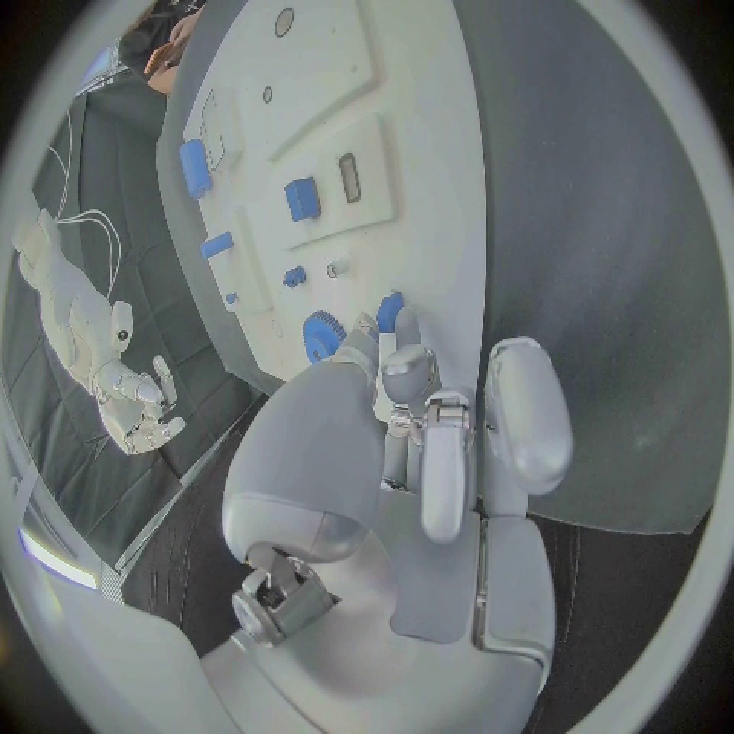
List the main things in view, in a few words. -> Robot hands, pale board, blue parts, white cables, dark cloth
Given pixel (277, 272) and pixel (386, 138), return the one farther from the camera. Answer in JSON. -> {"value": "pixel (277, 272)"}
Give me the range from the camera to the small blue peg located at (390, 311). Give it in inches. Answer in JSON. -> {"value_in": 5.2}
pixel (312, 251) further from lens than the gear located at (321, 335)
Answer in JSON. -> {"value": false}
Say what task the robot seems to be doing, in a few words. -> Handling blue parts on an assembly board
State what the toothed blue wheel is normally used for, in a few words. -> Transmitting rotation by meshing with other gears
